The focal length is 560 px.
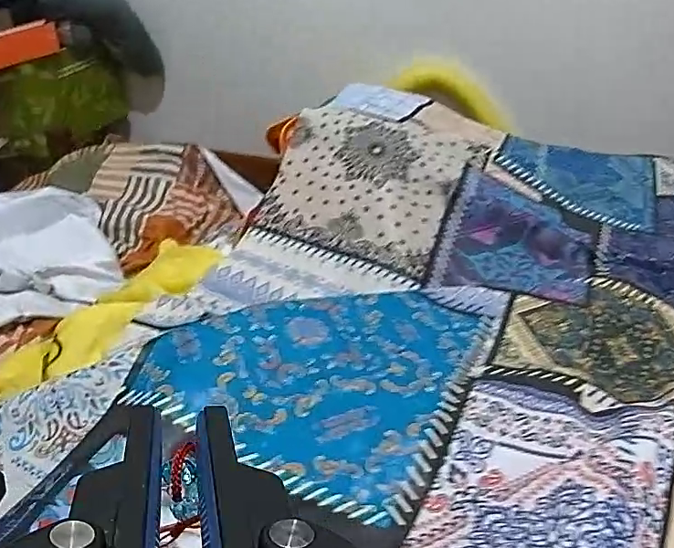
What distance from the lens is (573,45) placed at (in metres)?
1.277

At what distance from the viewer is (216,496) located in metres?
0.086

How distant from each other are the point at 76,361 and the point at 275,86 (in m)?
1.294

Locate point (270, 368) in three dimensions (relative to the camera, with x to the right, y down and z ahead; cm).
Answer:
(-4.6, 6.7, 39.8)

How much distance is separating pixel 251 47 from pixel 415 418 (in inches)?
56.86

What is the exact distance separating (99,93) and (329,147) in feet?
3.939

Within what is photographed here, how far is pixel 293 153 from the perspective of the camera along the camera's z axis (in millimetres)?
714

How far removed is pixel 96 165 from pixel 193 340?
87.3 centimetres

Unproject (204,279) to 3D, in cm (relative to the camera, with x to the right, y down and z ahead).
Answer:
(-14.8, 0.6, 62.0)

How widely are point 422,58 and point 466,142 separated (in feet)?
2.650

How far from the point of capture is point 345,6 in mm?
1417

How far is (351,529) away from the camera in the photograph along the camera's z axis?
0.305m

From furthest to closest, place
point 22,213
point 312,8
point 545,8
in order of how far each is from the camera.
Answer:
point 312,8 → point 545,8 → point 22,213

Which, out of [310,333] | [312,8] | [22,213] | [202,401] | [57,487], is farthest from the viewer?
[312,8]

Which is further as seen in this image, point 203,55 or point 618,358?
point 203,55

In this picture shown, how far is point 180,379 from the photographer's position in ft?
1.207

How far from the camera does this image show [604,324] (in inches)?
19.15

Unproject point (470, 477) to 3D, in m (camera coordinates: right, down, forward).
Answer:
(0.092, 0.125, 0.339)

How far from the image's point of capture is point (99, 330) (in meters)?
0.506

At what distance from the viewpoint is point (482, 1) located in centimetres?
129.8

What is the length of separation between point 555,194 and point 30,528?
2.335 feet

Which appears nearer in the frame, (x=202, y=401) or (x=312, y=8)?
(x=202, y=401)

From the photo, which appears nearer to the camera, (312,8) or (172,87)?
(312,8)
